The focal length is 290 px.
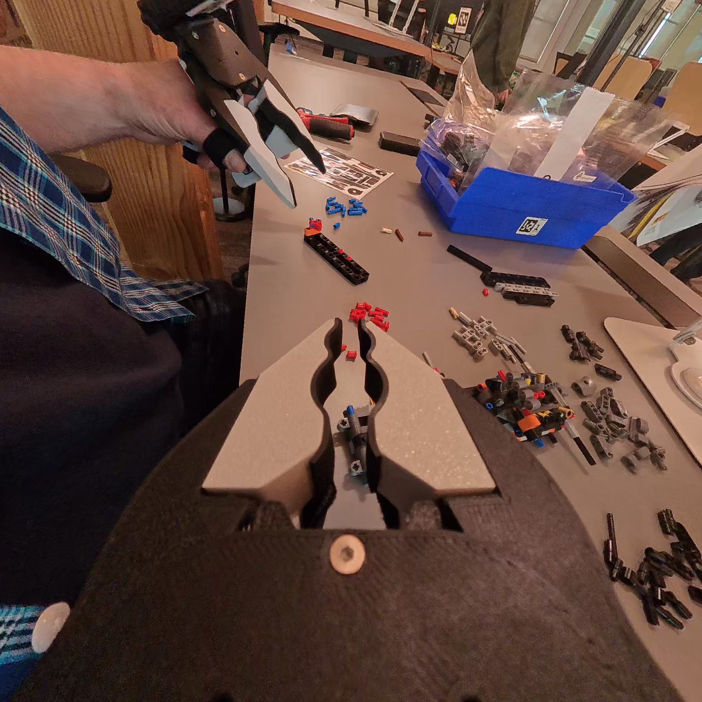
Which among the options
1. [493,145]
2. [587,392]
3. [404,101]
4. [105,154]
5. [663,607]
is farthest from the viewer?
[404,101]

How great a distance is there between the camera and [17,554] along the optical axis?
14.6cm

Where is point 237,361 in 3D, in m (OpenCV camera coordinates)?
(-0.147, 0.013, 0.380)

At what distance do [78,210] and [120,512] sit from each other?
23.2cm

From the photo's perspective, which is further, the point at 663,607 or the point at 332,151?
the point at 332,151

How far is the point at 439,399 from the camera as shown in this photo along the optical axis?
87 mm

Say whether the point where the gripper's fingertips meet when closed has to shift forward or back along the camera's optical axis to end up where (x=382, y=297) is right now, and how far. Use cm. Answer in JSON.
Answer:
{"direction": "forward", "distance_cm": 19.0}

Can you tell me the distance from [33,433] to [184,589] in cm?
17.4

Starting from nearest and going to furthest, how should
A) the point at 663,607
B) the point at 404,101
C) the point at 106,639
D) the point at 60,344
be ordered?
the point at 106,639 < the point at 60,344 < the point at 663,607 < the point at 404,101

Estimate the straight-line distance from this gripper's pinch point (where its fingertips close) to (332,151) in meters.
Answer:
0.600

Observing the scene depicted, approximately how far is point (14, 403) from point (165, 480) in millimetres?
150

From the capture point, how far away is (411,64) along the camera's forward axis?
1.584 meters

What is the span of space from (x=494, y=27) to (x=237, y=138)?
264.8 cm

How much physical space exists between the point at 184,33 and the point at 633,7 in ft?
3.670

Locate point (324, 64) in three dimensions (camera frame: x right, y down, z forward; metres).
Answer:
(-0.113, -1.210, 1.242)

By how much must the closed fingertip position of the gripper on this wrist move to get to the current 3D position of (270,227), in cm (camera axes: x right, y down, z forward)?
(-10.6, -14.6, 23.2)

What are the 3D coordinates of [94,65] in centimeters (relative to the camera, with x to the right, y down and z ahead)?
(-23.0, -25.6, 26.4)

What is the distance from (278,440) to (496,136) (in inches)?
22.82

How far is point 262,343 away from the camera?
10.48 inches

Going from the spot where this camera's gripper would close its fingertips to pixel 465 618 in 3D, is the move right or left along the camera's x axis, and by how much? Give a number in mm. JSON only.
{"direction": "right", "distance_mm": 16}

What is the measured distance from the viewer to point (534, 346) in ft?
1.123

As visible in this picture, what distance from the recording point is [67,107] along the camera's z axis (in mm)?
266

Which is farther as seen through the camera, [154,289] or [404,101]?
[404,101]

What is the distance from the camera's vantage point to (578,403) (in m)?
0.300

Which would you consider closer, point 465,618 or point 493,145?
point 465,618

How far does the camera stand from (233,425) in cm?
7.8

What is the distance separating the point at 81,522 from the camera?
17.5 cm
